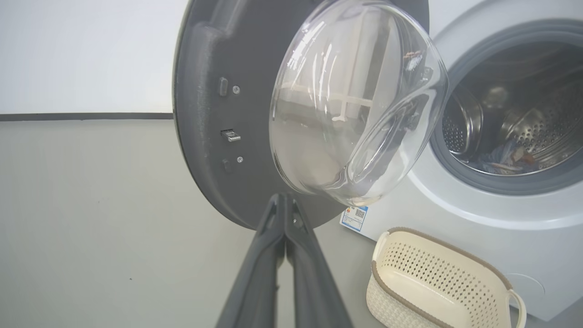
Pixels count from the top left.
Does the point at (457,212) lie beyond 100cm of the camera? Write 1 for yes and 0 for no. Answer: 0
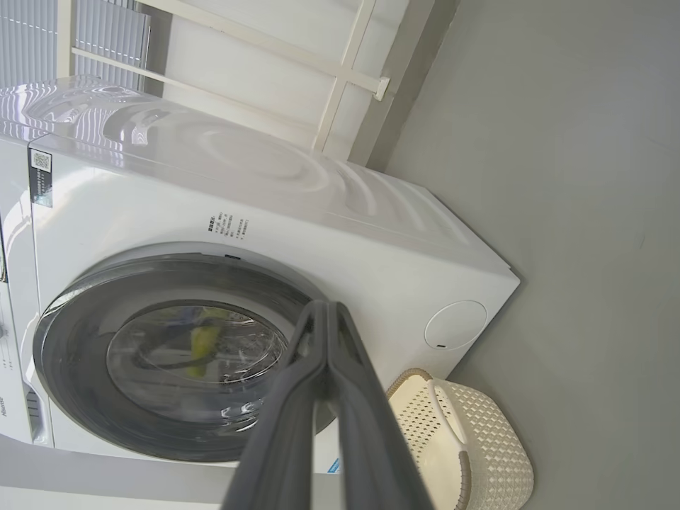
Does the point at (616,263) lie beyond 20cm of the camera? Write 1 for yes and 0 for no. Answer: 1
